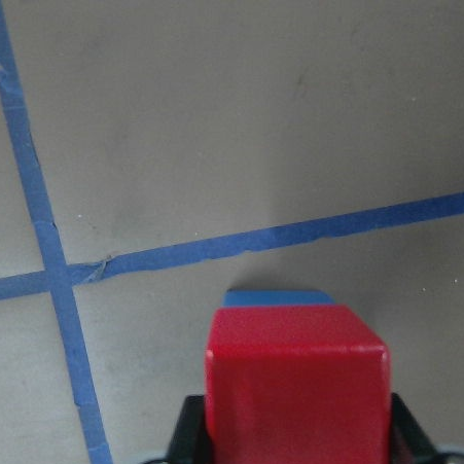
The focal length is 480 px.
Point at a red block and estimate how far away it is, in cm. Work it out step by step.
Pixel: (297, 398)
Edges: (206, 399), (389, 399)
Size in the image = 389 − 206 = 183 px
Actual size ≈ 5.2 cm
Distance from the camera = focal length × actual size / size in the image = 480 × 5.2 / 183 = 13.6 cm
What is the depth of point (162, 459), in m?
0.113
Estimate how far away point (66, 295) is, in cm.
21.8
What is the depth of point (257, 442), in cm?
13.8
